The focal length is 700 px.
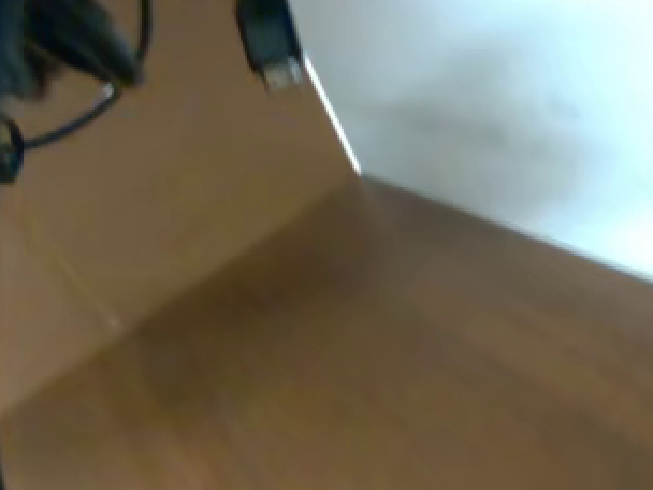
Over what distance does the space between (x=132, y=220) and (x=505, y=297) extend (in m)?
0.53

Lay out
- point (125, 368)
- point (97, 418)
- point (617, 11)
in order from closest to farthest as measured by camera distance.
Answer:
point (617, 11) → point (97, 418) → point (125, 368)

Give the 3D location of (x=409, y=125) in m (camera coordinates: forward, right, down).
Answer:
(0.876, 0.106, -0.148)

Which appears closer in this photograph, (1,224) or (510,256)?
(510,256)

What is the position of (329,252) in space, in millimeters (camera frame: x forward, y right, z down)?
(940, 8, 11)

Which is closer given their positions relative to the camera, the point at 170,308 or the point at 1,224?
the point at 1,224

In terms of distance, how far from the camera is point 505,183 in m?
0.75

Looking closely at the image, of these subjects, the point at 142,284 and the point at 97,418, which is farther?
the point at 142,284

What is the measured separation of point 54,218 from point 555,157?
0.63 meters

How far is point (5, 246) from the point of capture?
0.92m

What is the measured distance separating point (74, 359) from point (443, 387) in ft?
1.90

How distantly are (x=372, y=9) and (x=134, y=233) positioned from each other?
43.9 centimetres

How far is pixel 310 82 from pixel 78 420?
21.77 inches

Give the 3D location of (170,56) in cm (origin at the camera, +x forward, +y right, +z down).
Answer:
(95.3, -19.4, -23.9)

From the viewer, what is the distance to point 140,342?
968 millimetres

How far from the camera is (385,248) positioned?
34.76 inches

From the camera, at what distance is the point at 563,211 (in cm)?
68.6

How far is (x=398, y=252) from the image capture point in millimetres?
859

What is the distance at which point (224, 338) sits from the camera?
88.0 cm

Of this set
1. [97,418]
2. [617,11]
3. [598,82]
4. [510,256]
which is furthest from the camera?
[97,418]

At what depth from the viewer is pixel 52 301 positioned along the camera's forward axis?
962 millimetres

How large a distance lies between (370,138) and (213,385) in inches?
16.21

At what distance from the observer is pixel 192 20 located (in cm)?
95.6
